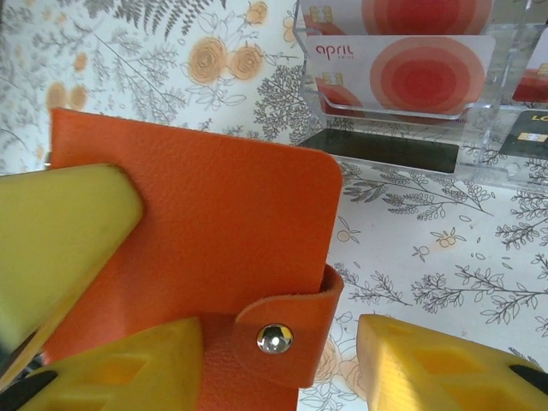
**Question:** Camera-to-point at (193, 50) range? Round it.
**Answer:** 29 cm.

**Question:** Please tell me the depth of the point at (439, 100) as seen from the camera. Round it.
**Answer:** 17 cm.

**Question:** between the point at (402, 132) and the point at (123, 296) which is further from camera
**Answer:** The point at (402, 132).

